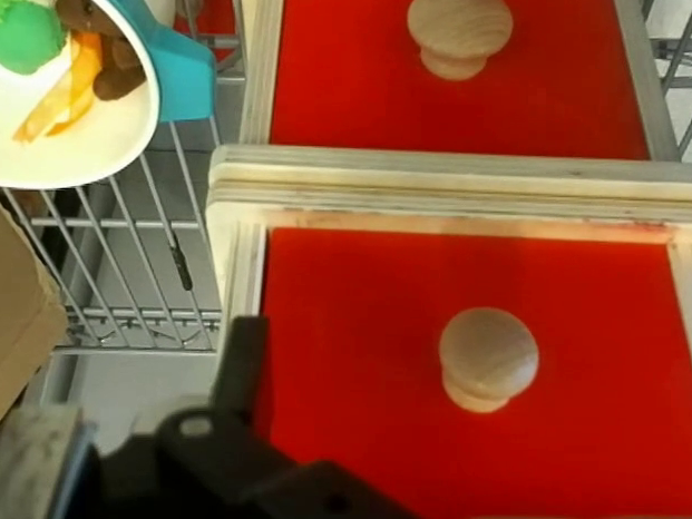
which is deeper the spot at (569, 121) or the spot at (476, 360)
For the spot at (569, 121) versus the spot at (476, 360), the deeper object is the spot at (569, 121).

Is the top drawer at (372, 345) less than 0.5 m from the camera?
yep

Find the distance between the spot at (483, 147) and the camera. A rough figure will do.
The depth of the spot at (483, 147) is 0.24 m.

